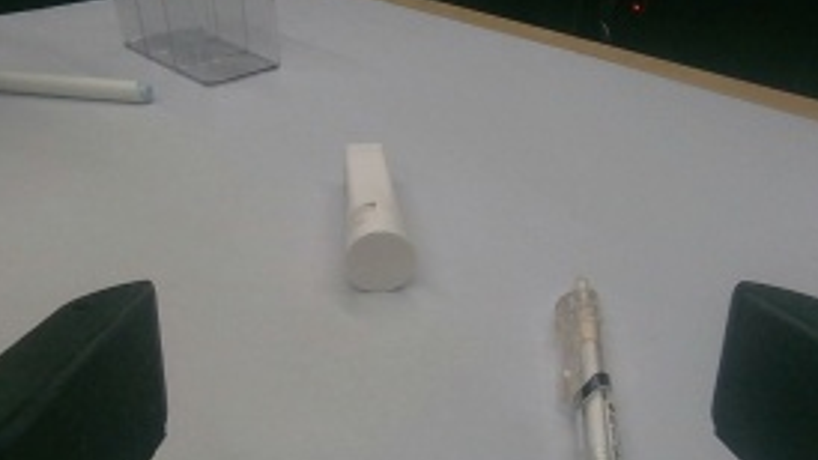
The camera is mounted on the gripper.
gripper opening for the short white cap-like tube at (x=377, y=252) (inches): 0.8
